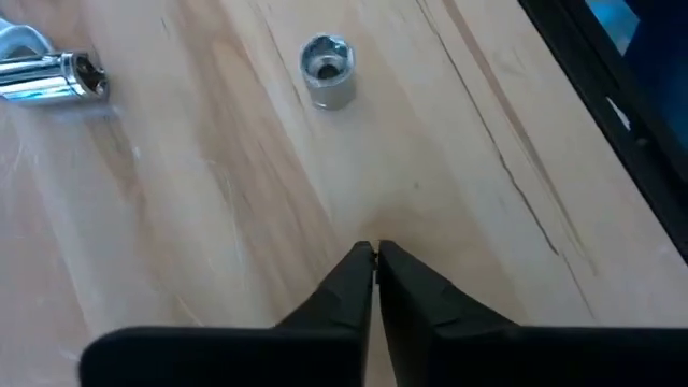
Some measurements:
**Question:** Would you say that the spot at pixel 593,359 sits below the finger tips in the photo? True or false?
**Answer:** true

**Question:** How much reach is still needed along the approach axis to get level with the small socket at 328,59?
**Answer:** 0.027 meters

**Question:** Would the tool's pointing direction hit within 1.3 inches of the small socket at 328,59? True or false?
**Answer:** false

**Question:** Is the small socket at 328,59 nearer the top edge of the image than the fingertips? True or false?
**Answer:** true

